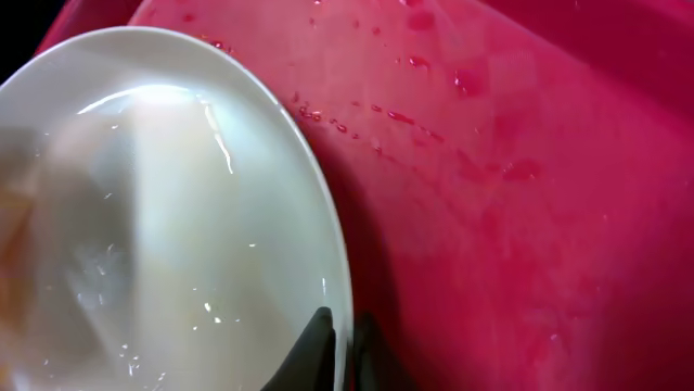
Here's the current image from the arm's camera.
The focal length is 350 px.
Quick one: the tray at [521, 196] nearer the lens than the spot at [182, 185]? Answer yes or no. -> yes
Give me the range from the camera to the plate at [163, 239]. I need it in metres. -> It's 0.128 m away.
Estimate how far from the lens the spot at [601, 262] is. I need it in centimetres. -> About 9.2 cm.
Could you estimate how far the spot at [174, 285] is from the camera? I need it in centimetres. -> It's about 12.5 cm away.
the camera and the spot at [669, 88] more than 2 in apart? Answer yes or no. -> yes
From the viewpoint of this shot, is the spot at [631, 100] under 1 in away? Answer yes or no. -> no
